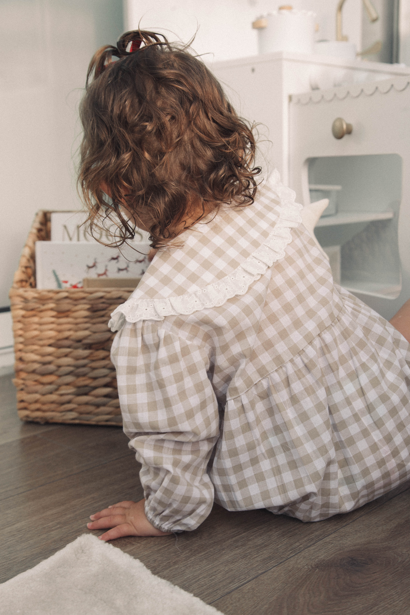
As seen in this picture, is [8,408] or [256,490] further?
[8,408]

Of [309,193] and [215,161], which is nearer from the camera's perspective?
[215,161]

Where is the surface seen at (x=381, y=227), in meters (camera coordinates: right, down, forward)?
(0.37, -0.17, 1.12)

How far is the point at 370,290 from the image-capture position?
115 centimetres

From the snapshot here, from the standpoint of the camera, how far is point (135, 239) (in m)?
1.18

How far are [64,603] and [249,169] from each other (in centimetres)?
59

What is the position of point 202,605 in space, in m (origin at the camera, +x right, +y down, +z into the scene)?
(0.00, 0.30, 0.54)

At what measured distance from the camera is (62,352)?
1002 mm

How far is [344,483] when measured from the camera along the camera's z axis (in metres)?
0.69

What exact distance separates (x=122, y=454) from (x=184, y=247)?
0.41 m

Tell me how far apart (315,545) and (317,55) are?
0.96 meters

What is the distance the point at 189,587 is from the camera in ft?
1.91

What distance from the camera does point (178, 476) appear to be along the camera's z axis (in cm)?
64

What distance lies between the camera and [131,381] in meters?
0.64

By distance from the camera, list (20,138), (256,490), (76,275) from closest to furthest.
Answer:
(256,490)
(76,275)
(20,138)

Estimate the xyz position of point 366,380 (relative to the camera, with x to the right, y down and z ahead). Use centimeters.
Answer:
(21, 10, 71)

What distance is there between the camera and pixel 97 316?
99 cm

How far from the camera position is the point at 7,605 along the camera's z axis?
0.56m

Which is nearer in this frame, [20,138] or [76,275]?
[76,275]

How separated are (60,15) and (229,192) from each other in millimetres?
991

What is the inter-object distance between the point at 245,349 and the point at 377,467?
0.75 ft

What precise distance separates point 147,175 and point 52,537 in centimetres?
47

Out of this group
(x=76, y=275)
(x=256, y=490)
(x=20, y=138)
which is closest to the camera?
(x=256, y=490)
